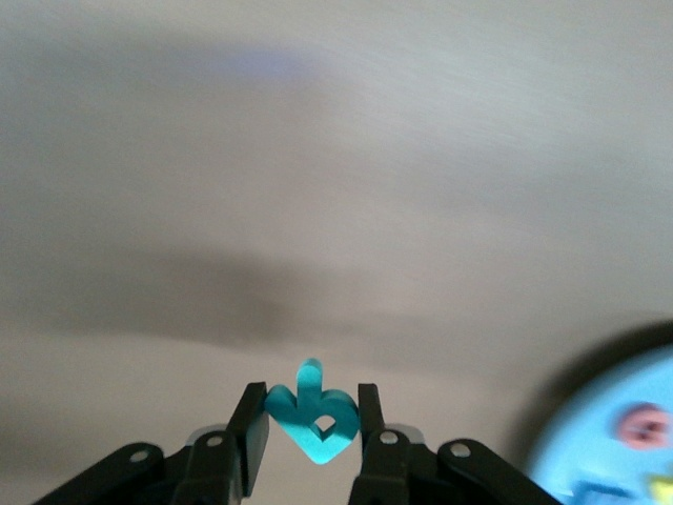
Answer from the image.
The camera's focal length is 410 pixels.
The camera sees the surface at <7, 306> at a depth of 19.3 cm.
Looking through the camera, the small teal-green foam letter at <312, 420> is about 14.6 cm away.
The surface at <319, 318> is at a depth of 21.3 cm.
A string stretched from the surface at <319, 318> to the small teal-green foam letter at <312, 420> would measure 7.2 cm.
